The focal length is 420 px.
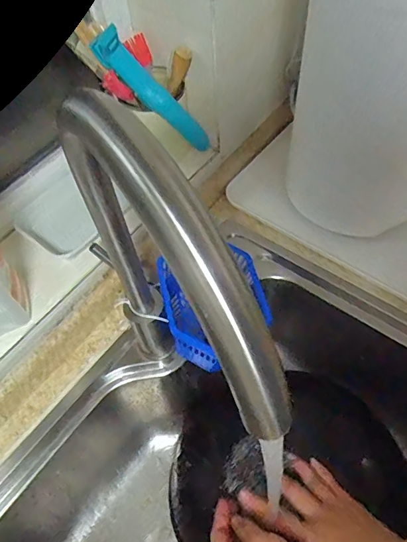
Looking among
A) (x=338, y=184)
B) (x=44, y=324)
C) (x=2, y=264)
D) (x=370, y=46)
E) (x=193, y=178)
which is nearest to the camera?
(x=370, y=46)

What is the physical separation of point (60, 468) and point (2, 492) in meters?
0.076

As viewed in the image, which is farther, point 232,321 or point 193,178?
point 193,178

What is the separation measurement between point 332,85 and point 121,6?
29.0cm

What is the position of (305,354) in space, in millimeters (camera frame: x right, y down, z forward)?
(163, 134, 671)

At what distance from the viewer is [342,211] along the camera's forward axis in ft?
1.880

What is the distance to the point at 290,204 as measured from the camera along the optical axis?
63.0 cm

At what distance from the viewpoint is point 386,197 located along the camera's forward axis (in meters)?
0.538

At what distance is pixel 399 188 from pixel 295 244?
0.150 meters

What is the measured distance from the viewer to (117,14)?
0.544m

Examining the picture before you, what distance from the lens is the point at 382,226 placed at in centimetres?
57.0

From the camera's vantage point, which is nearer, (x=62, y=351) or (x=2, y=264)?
(x=2, y=264)

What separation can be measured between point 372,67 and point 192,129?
0.220 meters

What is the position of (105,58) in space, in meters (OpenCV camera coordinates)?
(-0.111, -0.242, 0.477)

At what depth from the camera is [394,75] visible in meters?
0.407

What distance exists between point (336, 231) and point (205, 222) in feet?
1.562

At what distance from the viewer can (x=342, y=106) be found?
0.470m

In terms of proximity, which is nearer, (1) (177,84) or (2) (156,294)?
(2) (156,294)

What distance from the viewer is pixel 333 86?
0.456m

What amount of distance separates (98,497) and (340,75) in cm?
65.3

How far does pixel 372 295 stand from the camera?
54.5cm

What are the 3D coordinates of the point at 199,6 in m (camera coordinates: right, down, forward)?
(-0.005, -0.295, 0.465)

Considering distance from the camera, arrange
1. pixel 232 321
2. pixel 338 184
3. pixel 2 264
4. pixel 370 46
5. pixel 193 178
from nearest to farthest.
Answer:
pixel 232 321 → pixel 370 46 → pixel 2 264 → pixel 338 184 → pixel 193 178
